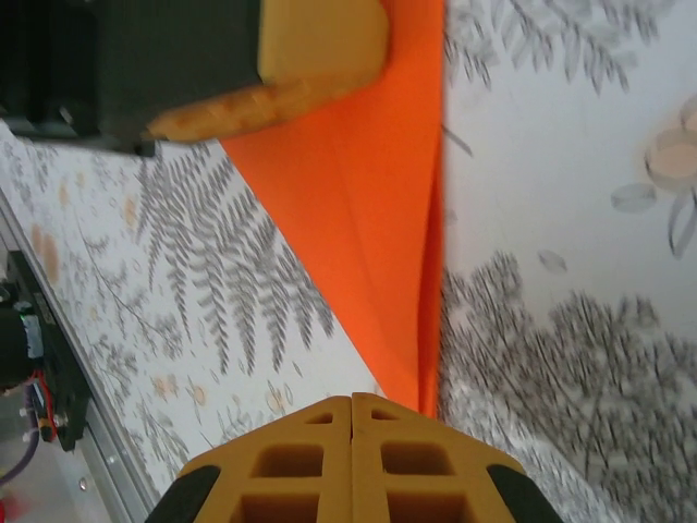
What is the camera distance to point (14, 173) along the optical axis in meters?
0.395

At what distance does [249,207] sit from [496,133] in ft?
0.317

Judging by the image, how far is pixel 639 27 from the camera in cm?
7.9

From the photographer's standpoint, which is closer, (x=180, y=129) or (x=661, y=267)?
(x=661, y=267)

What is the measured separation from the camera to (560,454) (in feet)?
0.312

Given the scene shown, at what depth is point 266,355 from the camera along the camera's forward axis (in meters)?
0.163

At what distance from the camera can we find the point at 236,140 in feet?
0.533

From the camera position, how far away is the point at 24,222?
15.20 inches

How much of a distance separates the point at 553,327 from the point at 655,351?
0.061 ft

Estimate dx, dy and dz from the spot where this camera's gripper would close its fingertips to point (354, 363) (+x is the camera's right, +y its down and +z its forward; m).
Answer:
(0.001, -0.002, 0.040)

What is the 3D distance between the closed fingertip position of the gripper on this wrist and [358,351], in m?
0.038

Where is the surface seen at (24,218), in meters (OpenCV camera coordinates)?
(-0.295, -0.038, 0.385)

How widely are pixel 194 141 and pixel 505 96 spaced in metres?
0.086

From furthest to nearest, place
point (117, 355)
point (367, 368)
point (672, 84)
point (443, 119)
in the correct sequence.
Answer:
point (117, 355) → point (367, 368) → point (443, 119) → point (672, 84)

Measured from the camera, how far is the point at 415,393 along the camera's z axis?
0.117m

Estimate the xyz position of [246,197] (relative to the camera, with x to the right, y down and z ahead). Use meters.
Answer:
(-0.039, -0.024, 0.164)

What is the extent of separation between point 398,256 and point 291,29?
0.198 ft

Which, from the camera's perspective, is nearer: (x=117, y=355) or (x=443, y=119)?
(x=443, y=119)

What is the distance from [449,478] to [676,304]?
0.055m

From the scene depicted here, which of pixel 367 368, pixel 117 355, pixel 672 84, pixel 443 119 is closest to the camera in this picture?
pixel 672 84

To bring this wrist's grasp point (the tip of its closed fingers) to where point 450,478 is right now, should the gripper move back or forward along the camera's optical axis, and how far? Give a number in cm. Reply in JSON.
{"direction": "back", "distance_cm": 3.3}

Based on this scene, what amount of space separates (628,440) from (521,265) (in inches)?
1.62

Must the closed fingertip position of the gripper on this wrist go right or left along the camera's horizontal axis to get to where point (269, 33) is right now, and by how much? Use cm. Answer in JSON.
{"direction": "left", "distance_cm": 1.7}

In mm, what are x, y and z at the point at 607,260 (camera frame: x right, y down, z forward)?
(52, 0, 86)

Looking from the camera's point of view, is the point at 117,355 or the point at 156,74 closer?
the point at 156,74

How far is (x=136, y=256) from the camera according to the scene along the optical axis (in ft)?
0.765

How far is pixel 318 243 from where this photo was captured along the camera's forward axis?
139 mm
